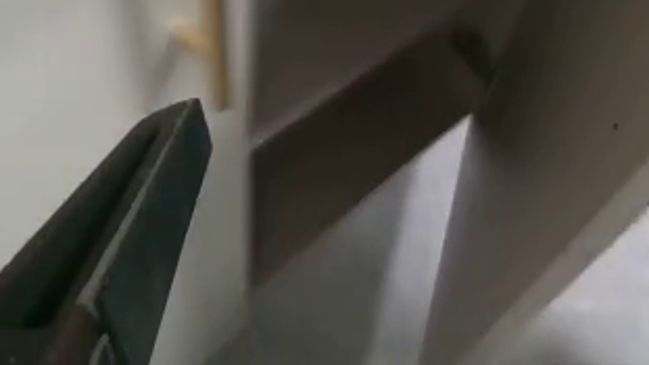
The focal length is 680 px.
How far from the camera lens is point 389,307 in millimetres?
865

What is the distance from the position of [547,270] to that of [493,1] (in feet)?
1.377

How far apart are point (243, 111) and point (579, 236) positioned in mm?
206

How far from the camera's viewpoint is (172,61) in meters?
0.324

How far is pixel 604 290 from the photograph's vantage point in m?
0.900

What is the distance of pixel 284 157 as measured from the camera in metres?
0.807

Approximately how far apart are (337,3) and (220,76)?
0.277 metres

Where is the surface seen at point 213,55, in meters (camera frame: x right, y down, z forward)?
(-0.048, -0.056, 0.307)

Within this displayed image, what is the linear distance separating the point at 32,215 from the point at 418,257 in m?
0.635

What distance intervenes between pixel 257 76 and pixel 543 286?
10.21 inches

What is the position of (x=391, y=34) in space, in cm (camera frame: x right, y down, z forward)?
(5.7, -12.3, 55.7)

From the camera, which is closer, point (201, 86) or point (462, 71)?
point (201, 86)

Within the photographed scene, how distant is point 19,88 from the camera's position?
264mm

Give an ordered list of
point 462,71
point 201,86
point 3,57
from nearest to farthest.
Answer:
point 3,57 → point 201,86 → point 462,71

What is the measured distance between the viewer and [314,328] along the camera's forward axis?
84.5 cm

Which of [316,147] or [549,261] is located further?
[316,147]

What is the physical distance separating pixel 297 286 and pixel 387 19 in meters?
0.415

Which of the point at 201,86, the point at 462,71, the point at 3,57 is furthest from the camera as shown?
the point at 462,71

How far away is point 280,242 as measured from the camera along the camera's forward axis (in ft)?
2.468

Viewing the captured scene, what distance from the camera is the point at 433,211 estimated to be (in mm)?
937

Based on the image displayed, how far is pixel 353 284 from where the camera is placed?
878 millimetres

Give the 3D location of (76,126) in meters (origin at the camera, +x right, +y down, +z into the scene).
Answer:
(-0.104, -0.024, 0.304)
